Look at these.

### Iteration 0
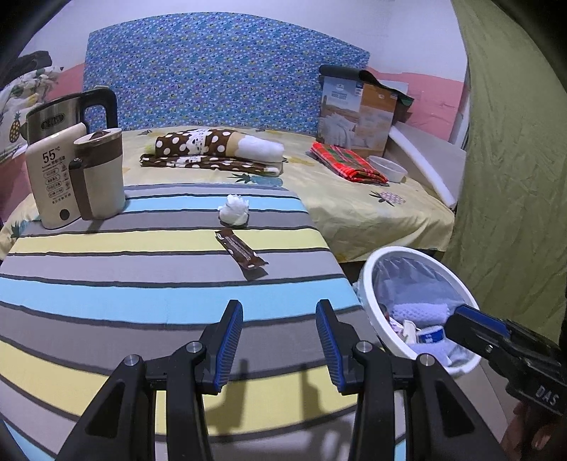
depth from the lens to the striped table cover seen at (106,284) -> 7.3 inches.
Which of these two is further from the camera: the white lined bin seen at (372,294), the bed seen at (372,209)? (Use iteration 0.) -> The bed.
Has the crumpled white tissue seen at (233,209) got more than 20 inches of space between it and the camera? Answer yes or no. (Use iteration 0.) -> No.

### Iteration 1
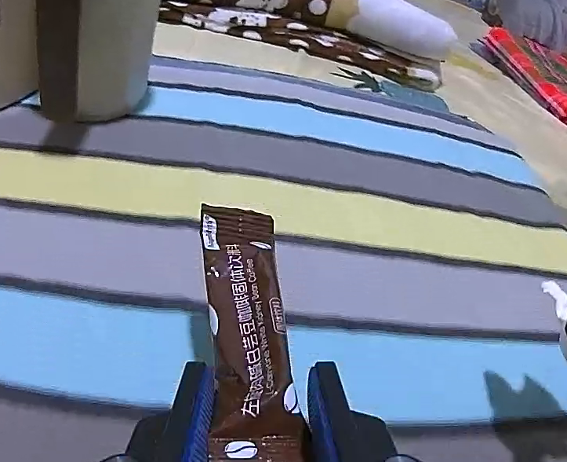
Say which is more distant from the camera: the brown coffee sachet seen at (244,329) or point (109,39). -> Point (109,39).
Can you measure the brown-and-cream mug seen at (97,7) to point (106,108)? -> 2.9 inches.

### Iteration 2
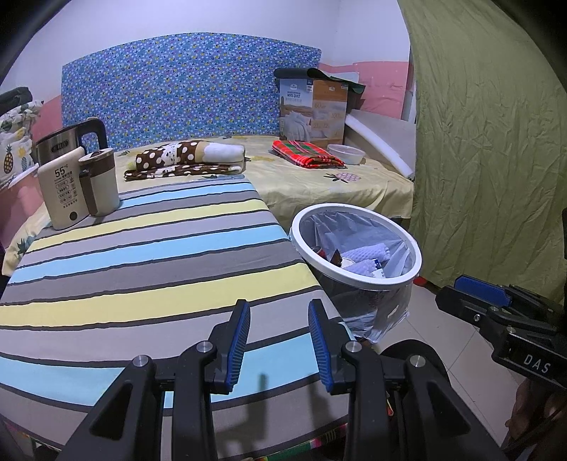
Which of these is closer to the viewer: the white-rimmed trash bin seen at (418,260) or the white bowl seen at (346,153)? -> The white-rimmed trash bin.
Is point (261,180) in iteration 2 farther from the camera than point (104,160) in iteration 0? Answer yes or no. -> Yes.
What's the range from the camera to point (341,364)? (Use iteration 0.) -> 2.8 inches.
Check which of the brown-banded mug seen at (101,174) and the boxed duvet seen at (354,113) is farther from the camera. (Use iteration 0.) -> The boxed duvet.
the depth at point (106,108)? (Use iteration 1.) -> 11.2 inches.
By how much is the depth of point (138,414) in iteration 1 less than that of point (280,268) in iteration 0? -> 4.2 inches.
